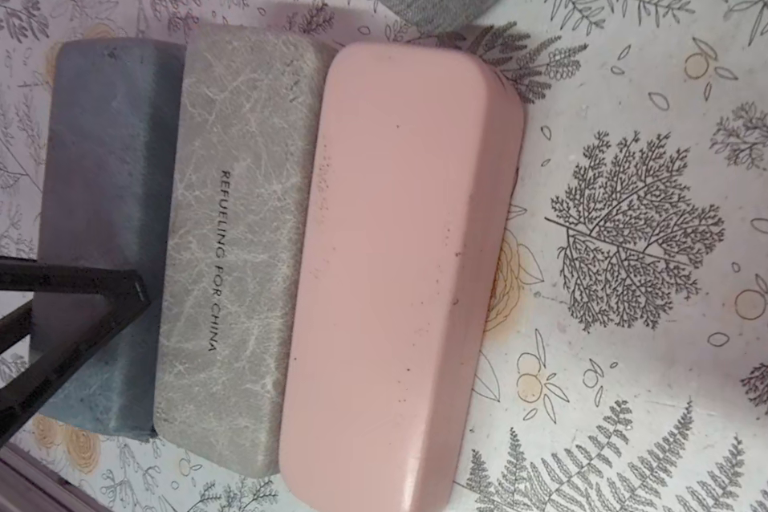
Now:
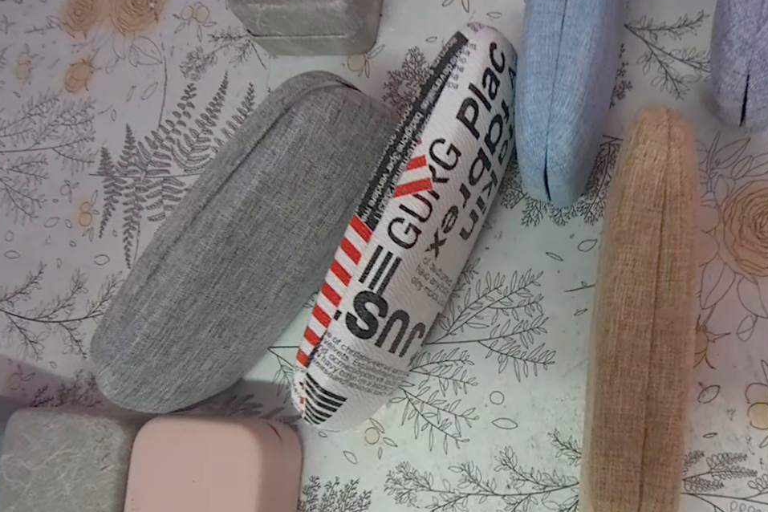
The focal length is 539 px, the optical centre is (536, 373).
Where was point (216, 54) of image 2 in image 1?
out of view
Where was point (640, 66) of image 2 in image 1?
out of view
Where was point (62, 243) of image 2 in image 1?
out of view
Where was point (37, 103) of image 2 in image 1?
out of view
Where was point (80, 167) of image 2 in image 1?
out of view
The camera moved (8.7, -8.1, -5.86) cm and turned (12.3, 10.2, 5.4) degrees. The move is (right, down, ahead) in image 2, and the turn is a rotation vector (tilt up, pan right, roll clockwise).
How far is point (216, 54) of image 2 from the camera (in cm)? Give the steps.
In image 1: out of view, so can't triangulate
Depth ≈ 28.0 cm
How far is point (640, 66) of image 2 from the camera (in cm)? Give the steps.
In image 1: out of view, so can't triangulate
Depth ≈ 24.8 cm
